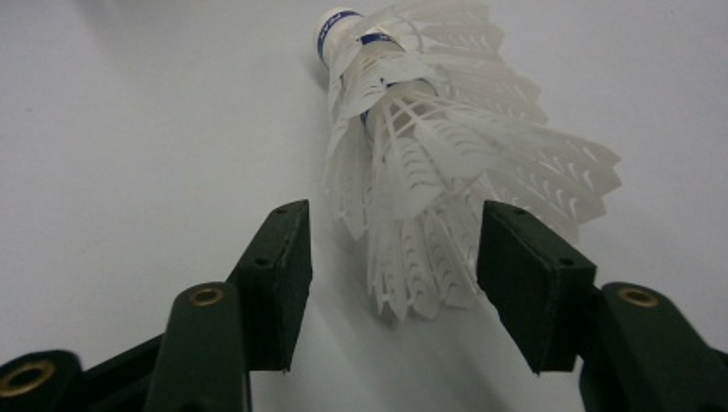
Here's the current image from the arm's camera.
So how far away from us is the surface at <36, 115> in this picture? Maybe 15.0 cm.
Kindly provide the distance between the surface at <205, 175> and the surface at <170, 339>. About 9.4 cm.
Depth estimate for the surface at <205, 175>, please. It's 13.6 cm away.
What's the distance to the surface at <172, 28> from the camera position? The camera is 18.4 cm from the surface at <172, 28>.
Where along the depth axis is the surface at <127, 30>, counting from the camera? I'd estimate 18.2 cm.
Which object lies further away from the lens, the surface at <170, 339> or the surface at <351, 30>? That's the surface at <351, 30>.
If I'm looking through this camera, how far away is the surface at <354, 354>? I'd say 10.5 cm.
I'm wondering how far the surface at <351, 30> is from the surface at <36, 115>. Around 13.3 cm, point to point.
